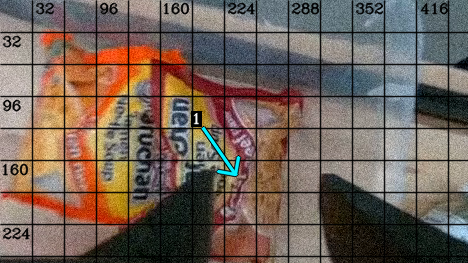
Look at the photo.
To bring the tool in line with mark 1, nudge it left.
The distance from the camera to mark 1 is 230 millimeters.
